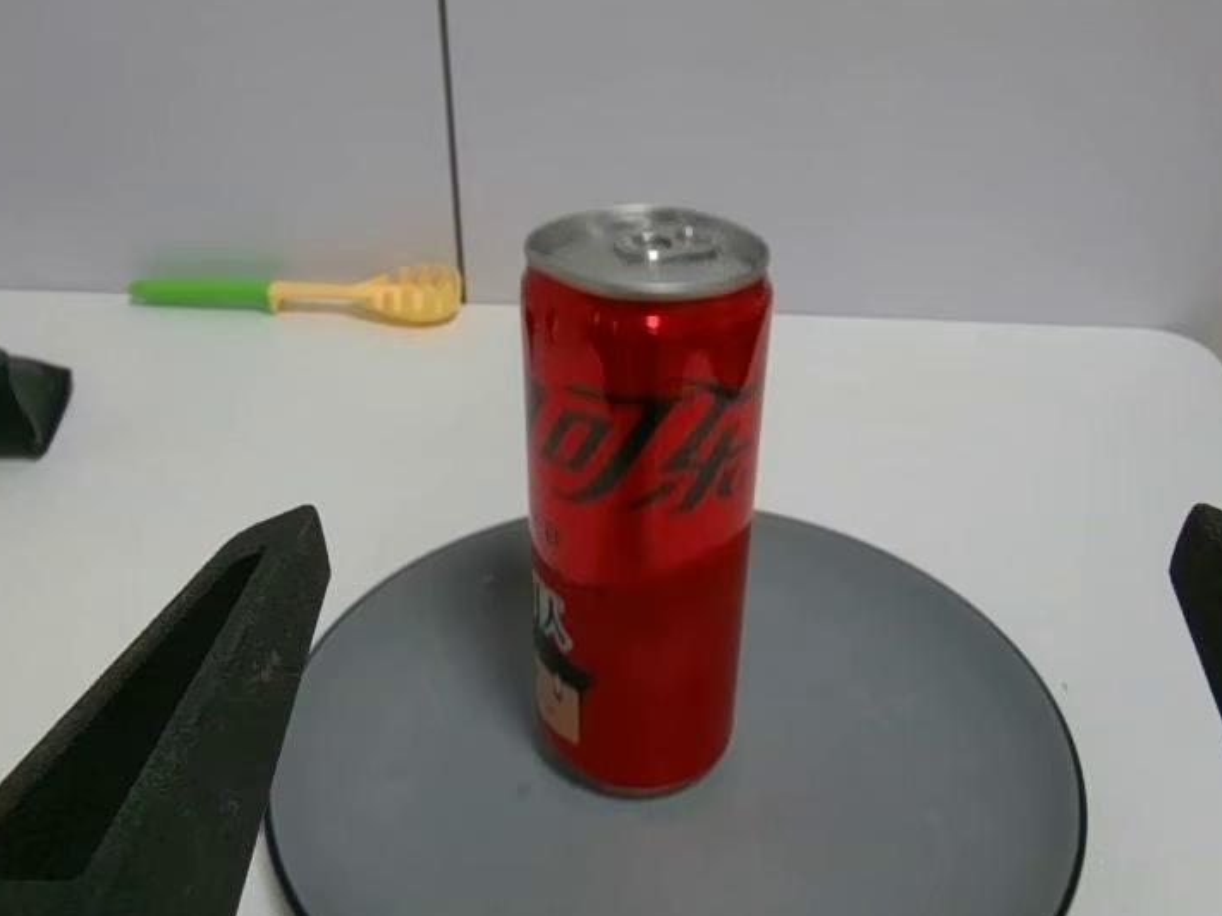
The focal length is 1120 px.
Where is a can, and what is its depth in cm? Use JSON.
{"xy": [645, 296], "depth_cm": 22.3}
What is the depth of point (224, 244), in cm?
59.1
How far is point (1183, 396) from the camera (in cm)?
54.3
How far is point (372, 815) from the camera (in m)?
0.299
